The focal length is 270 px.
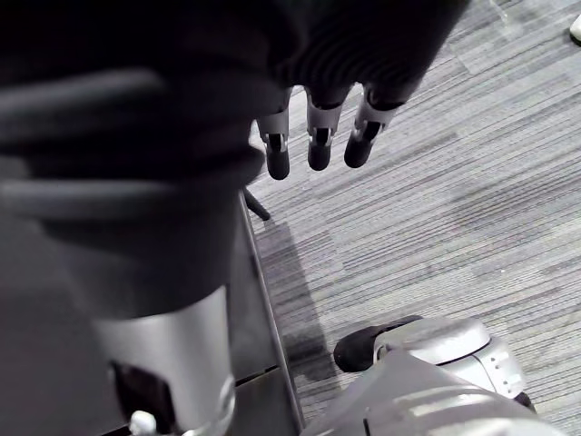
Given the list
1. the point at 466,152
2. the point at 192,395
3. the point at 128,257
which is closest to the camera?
the point at 128,257

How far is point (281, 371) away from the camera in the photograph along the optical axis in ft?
1.430

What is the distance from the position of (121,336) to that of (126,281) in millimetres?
25

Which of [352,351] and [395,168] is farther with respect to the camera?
[395,168]

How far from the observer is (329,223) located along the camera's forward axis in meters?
0.645

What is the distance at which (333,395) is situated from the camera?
0.538 metres

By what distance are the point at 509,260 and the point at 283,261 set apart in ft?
1.458

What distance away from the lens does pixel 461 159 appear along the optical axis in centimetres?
59.5

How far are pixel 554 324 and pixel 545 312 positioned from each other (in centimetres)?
2.2

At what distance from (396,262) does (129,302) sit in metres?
0.573

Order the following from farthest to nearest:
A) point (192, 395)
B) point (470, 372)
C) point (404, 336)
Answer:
point (404, 336) > point (470, 372) > point (192, 395)

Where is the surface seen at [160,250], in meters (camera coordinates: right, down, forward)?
(-0.033, 0.006, 0.073)

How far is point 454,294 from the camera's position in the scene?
1.743 ft

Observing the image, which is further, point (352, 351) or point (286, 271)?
point (286, 271)

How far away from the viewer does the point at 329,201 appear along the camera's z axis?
663 mm

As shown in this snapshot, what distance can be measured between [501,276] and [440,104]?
39.9 centimetres

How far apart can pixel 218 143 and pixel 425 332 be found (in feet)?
0.953

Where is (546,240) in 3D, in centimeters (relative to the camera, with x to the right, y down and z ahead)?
(48.2, 2.2, 50.9)

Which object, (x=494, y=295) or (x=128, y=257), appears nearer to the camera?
(x=128, y=257)

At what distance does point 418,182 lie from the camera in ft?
2.005

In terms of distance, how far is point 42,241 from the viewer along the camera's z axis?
15.6cm

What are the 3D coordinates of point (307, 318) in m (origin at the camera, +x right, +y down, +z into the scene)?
(0.047, 0.194, 0.594)

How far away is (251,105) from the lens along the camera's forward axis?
0.067 meters
